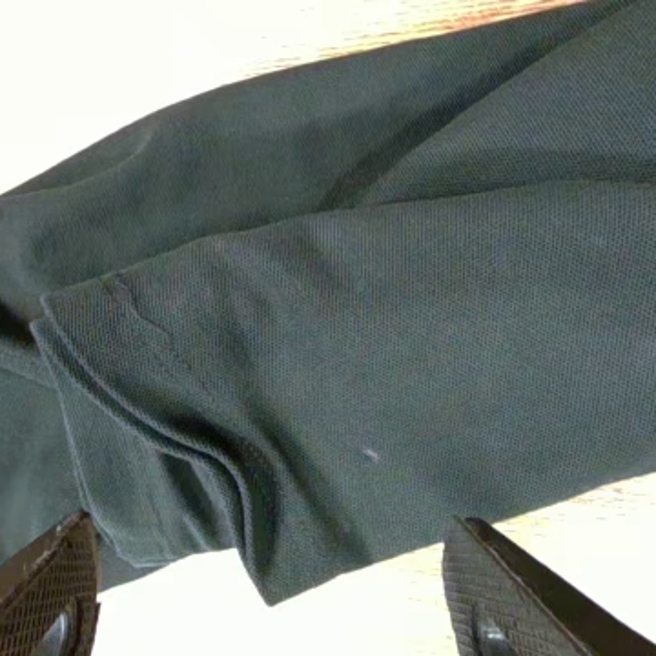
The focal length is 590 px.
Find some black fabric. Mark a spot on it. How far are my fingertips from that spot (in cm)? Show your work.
Where the fingertips would meet: pixel (282, 543), depth ≈ 9.5 cm
Black fabric: pixel (449, 279), depth ≈ 16.9 cm
Ahead = object depth - fingertip depth = 16.9 - 9.5 = 7.4 cm
Right of the fingertips ≈ 4.7 cm
Down from the fingertips ≈ -4.8 cm
Total distance = √(ahead² + right² + down²) = √(7.4² + 4.7² + (-4.8)²) = 10.0 cm
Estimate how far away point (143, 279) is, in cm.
19.2
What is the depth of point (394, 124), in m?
0.185
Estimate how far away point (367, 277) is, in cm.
17.6
